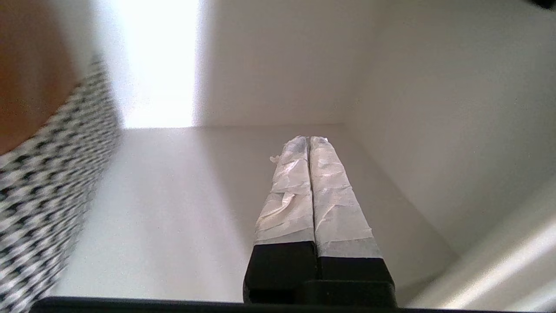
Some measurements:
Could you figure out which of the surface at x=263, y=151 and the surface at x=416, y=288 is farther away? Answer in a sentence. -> It would be the surface at x=263, y=151.
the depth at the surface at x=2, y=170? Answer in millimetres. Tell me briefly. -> Maybe 274 mm.
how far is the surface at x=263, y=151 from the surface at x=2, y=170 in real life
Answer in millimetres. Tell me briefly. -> Approximately 481 mm.
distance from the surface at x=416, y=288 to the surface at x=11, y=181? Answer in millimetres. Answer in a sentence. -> It's about 594 mm.
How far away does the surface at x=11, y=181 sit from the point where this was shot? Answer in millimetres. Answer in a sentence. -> It's about 277 mm away.
